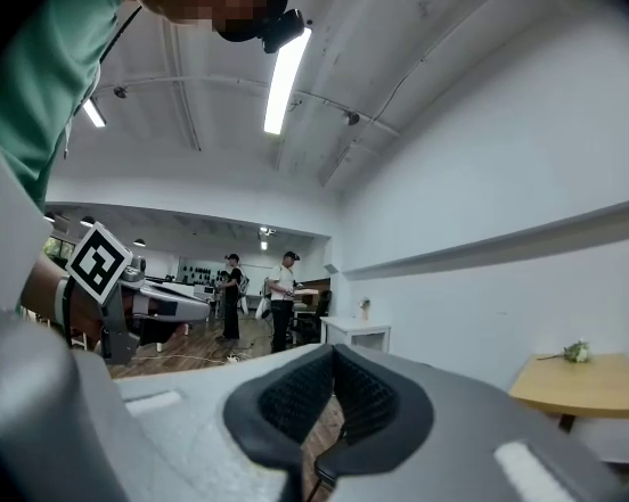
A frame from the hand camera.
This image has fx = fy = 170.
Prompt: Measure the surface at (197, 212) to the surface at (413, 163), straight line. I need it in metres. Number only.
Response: 3.19

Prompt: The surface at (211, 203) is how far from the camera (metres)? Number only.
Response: 2.68

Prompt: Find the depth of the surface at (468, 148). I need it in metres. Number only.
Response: 0.97

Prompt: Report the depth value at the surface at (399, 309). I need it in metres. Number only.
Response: 1.71

